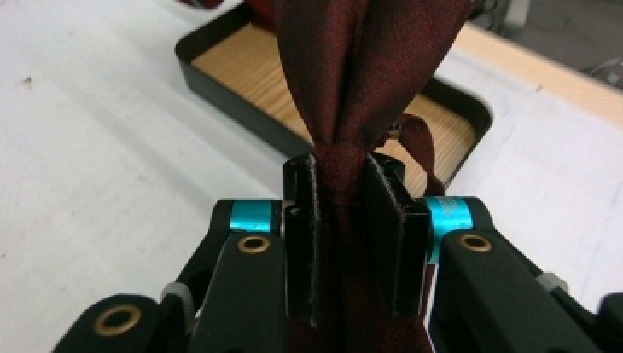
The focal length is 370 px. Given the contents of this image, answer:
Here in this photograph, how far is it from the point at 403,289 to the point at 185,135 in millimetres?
205

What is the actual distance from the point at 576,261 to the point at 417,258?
0.189 metres

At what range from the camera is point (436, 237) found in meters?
0.077

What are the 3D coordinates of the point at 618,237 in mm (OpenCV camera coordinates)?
(178, 36, 219)

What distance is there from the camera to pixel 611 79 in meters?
1.120

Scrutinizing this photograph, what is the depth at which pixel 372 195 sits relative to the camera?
0.083 meters

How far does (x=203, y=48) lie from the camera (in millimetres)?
272

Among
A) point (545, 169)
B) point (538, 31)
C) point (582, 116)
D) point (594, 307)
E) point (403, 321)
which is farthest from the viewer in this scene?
point (538, 31)

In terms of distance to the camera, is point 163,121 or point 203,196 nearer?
point 203,196

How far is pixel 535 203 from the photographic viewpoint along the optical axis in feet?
0.750

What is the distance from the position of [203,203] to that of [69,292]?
0.266ft

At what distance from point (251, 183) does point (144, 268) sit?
7.6 centimetres

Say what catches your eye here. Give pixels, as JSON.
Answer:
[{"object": "dark red bow tie", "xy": [367, 62]}]

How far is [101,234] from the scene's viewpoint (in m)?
0.204

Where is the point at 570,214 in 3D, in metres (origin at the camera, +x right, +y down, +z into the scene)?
(0.156, 0.023, 0.226)

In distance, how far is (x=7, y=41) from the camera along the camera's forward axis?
28.8 cm

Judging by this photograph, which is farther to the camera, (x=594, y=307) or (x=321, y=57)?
(x=594, y=307)

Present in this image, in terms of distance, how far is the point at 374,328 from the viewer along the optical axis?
0.078m
